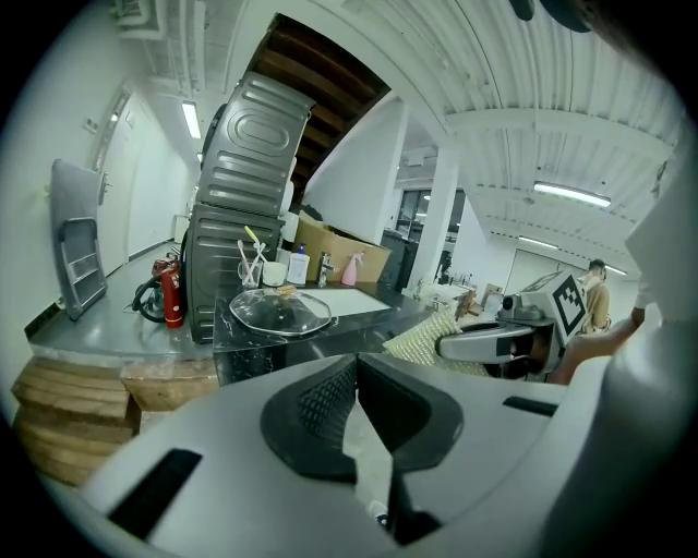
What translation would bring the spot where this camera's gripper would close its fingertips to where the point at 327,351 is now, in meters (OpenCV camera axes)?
(-0.071, 0.160, 0.323)

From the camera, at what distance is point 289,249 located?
5.067ft

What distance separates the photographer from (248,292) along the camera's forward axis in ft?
1.699

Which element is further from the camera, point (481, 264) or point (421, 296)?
point (481, 264)

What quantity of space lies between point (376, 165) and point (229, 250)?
149.2 centimetres

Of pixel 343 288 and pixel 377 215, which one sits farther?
pixel 377 215

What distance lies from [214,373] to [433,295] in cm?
194.0

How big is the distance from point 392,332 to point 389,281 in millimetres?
1390

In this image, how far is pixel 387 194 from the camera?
1393 millimetres

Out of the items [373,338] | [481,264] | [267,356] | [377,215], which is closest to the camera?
[267,356]

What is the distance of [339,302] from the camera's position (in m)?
0.701

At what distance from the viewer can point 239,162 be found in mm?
676

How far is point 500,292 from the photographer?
15.426ft

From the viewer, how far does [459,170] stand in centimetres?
222.3

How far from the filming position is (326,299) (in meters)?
0.703

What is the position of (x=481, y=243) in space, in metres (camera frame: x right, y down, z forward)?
(4.851, -1.178, 5.103)

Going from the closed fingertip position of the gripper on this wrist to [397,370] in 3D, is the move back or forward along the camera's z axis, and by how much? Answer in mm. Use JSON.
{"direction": "back", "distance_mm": 35}

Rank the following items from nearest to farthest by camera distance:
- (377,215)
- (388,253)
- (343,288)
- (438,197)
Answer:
(343,288), (388,253), (377,215), (438,197)

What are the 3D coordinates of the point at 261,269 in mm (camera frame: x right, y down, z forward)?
(-374, -23, 642)

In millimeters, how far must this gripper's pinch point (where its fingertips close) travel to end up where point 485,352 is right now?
129

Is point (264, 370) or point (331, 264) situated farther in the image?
point (331, 264)

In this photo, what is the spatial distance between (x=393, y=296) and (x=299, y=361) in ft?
2.398

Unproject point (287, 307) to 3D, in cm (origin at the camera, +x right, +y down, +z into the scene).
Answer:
(-20.3, 10.6, 50.7)

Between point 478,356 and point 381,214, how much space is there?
1.436m

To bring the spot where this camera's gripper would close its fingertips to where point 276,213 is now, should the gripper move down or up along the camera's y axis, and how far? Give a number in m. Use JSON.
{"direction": "up", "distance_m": 0.428}

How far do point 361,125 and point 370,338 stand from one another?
2.351 m

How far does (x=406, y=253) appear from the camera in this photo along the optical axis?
6.706 feet
